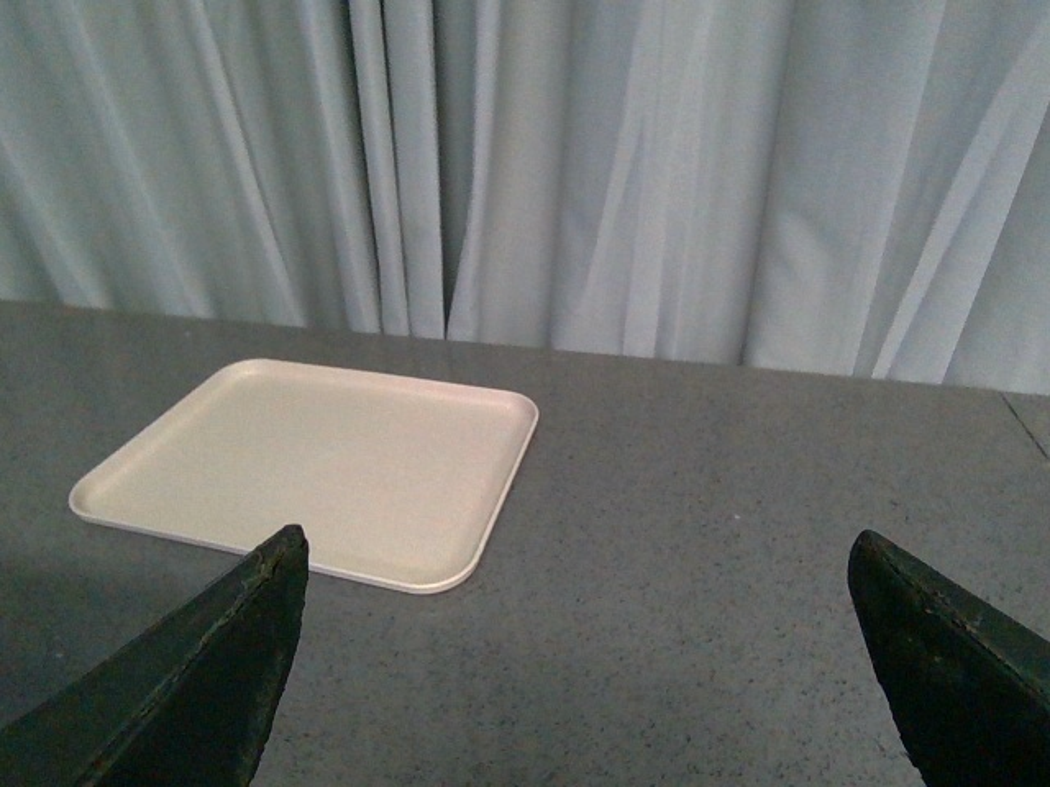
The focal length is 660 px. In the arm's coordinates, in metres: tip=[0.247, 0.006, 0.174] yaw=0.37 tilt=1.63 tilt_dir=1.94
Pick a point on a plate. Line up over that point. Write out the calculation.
Plate: at (320, 468)
Going straight down, the gripper lands: below the image
Offset right in the image ≈ -0.171 m
Offset up in the image ≈ 0.350 m
Image right, in the arm's axes = (cos(yaw), sin(yaw)) = (cos(0.37), sin(0.37)) = (0.932, 0.362)
Image up, in the arm's axes = (-sin(yaw), cos(yaw)) = (-0.362, 0.932)
Move = offset right × image right + offset up × image up = -0.171 × (0.932, 0.362) + 0.350 × (-0.362, 0.932) = (-0.286, 0.264) m
Goal = tip + move = (0.247, 0.006) + (-0.286, 0.264) = (-0.039, 0.270) m
Distance to move = √((-0.286)² + 0.264²) = 0.389 m
Lined up before the move (within 0.02 m)? 0.389 ≥ 0.02, so no
